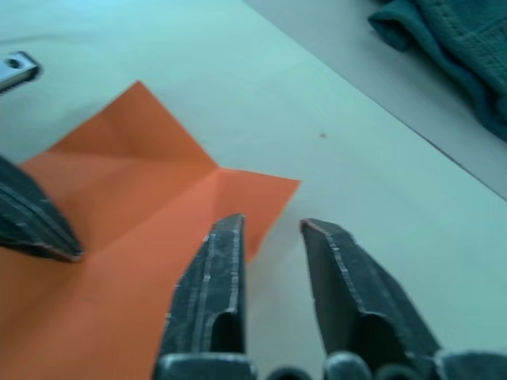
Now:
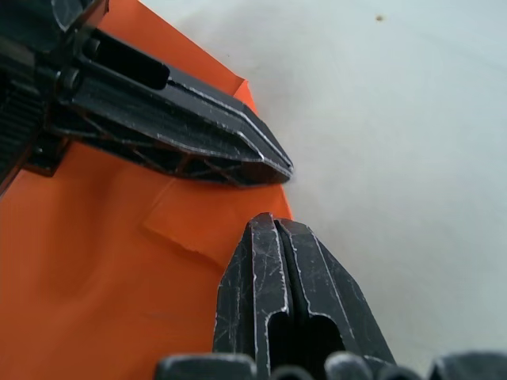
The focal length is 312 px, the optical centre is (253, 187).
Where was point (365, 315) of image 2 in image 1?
on the gripper
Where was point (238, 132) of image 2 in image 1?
moved
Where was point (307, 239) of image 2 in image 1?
on the gripper
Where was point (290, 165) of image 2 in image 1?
moved
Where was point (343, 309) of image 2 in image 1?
on the gripper
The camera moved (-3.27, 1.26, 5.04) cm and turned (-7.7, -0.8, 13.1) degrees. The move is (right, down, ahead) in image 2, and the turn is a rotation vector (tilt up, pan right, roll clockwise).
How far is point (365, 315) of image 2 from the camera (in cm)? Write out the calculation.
Match in image 1: it moves with the camera, so can't triangulate
Depth ≈ 6.0 cm
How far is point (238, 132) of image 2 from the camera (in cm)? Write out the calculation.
Match in image 1: it moved, so can't triangulate
Depth ≈ 9.2 cm
